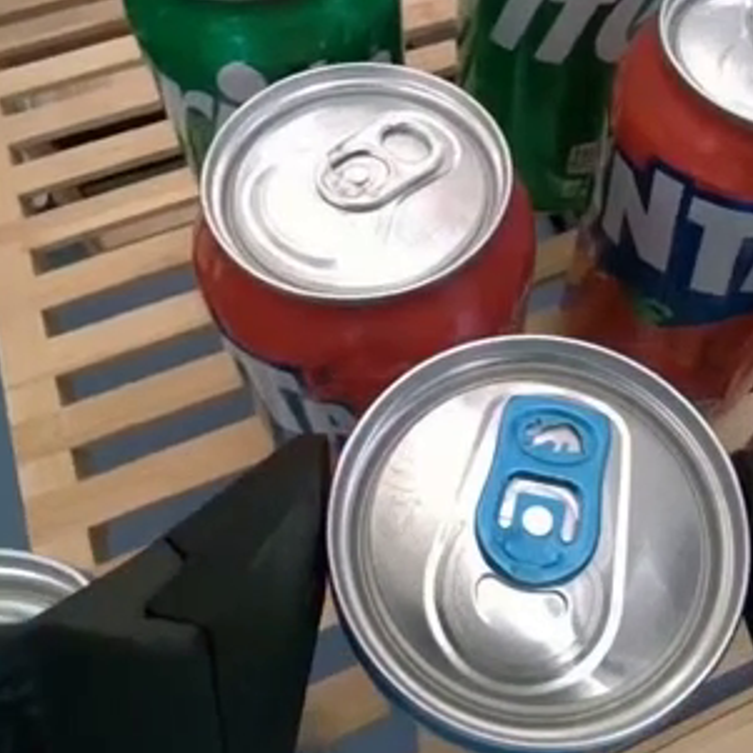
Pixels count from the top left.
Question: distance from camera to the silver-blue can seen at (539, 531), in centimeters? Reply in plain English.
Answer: Relative to the camera, the silver-blue can seen at (539, 531) sits at a depth of 9.3 cm.

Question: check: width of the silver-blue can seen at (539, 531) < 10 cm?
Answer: yes

